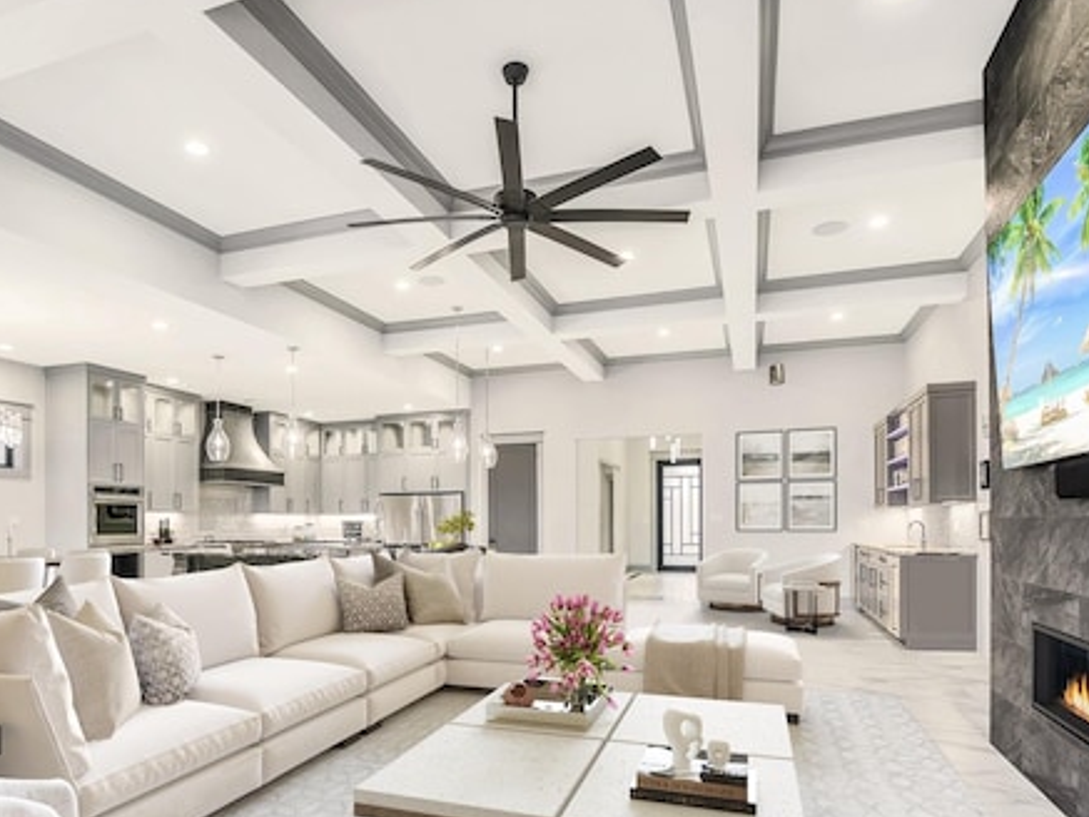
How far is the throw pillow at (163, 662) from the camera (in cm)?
283.6
